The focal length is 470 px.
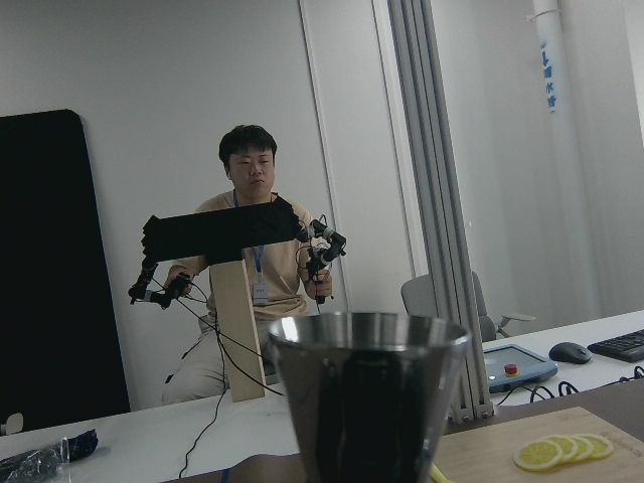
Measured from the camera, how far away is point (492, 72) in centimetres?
280.2

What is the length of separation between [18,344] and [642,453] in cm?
260.3

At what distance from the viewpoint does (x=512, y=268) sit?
2.822m

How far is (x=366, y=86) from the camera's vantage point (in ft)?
8.825

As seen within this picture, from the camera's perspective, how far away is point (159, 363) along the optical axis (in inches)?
98.55

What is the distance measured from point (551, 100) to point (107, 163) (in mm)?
2390

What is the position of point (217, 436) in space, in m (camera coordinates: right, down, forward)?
(-0.248, 0.455, 1.108)

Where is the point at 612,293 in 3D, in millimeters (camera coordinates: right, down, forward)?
(1512, 257, 2436)

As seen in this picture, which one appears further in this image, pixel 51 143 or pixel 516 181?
pixel 516 181

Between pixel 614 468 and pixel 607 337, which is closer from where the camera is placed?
pixel 614 468

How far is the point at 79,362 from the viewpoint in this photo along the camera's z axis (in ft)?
7.764

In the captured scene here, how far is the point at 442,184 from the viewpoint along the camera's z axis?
730 millimetres

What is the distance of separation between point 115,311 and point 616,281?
2.611 m

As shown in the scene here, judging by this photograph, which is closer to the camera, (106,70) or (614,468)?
(614,468)

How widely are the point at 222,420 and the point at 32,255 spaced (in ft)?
5.578

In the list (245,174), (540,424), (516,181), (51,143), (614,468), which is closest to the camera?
(614,468)

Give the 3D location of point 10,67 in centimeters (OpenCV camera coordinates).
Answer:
(-161.4, -91.2, 240.4)

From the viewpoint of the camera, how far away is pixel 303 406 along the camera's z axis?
9.40 inches

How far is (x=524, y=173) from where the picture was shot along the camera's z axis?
2827 millimetres

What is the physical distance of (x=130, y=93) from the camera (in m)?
2.492

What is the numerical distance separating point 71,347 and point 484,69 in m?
2.763

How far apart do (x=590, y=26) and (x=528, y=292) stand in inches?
58.11

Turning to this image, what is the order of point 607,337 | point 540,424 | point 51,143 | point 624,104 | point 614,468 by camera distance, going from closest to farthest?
1. point 614,468
2. point 540,424
3. point 607,337
4. point 624,104
5. point 51,143
